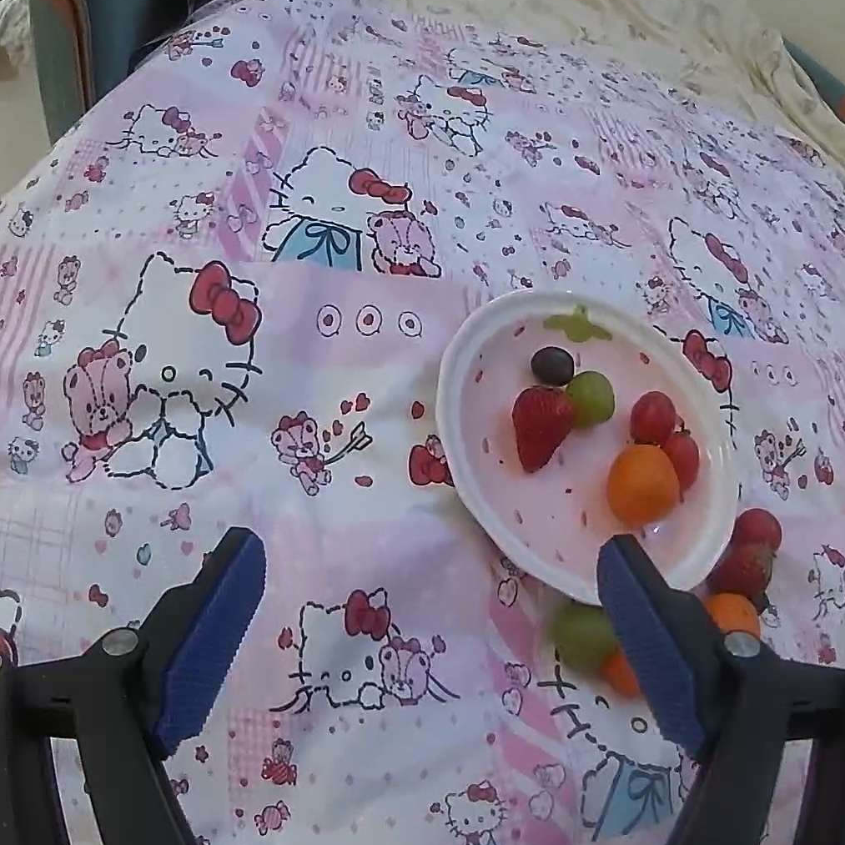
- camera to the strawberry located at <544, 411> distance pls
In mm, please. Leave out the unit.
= 265
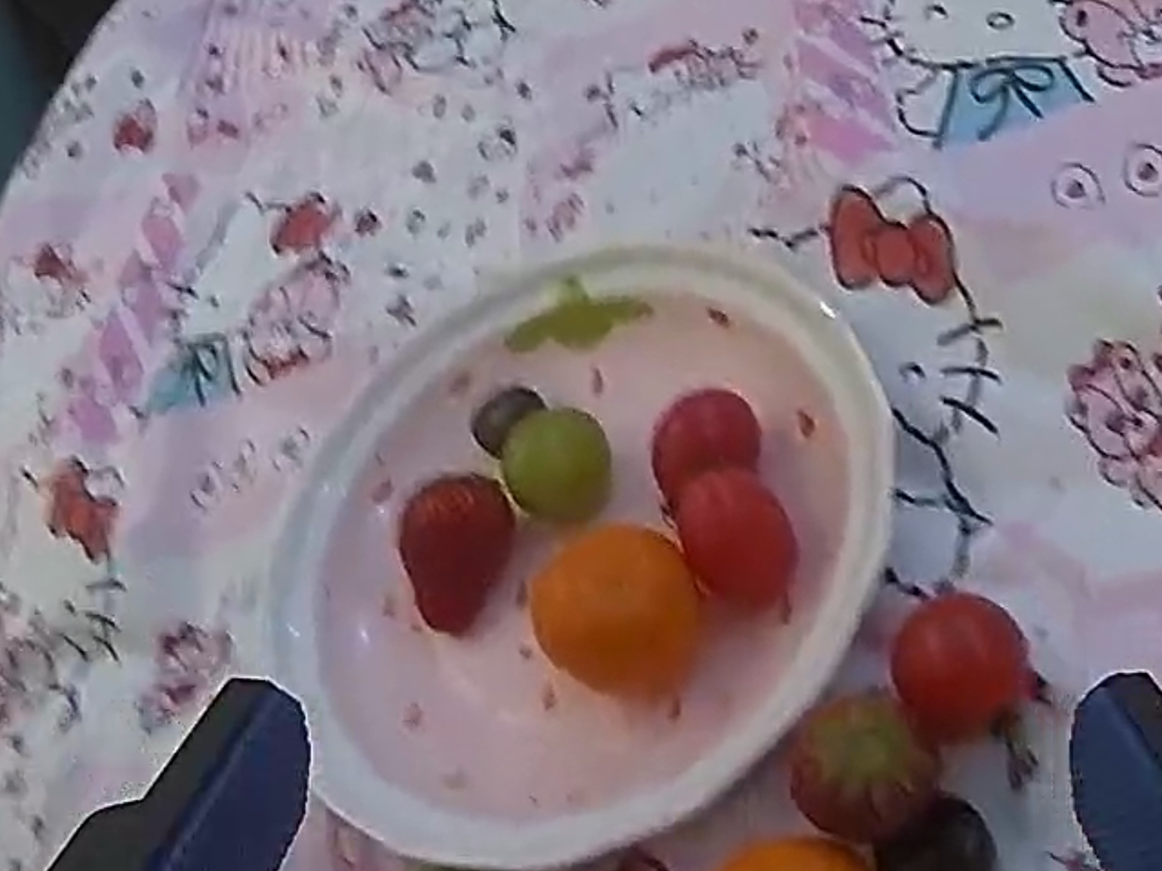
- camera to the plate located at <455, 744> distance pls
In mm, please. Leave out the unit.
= 303
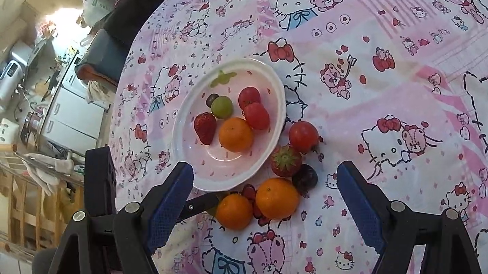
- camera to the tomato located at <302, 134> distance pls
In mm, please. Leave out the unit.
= 207
